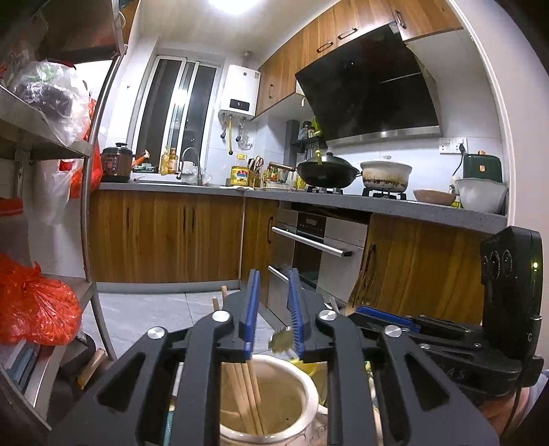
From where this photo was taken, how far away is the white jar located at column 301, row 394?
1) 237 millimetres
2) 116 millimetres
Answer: 2)
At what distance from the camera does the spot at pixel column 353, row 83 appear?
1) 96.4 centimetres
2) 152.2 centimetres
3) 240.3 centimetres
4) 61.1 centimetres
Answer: 1)
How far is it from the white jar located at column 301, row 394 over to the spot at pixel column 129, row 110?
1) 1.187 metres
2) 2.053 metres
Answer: 2)
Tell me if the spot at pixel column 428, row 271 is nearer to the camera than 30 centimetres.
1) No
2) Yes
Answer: 1)
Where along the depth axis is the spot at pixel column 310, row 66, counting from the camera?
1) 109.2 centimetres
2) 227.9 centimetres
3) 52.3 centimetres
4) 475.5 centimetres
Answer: 1)
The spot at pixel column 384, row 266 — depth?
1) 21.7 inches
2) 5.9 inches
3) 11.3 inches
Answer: 1)
